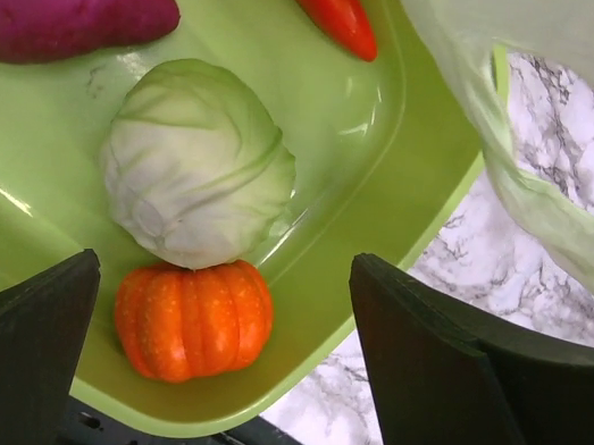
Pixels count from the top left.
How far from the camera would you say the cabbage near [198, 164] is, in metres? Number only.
0.178

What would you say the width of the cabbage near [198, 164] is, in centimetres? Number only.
8.4

